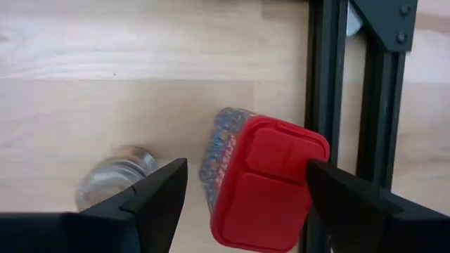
To be in line with the black frame rail located at (388, 15), the fingertips should slide 4.4 inches to the right.
Depth-wise, along the approach, the black frame rail located at (388, 15) lies in front of the fingers by 3.6 inches.
For the fingers to line up with the lid located at (263, 204), the hand should shift 0.3 inches to the right.
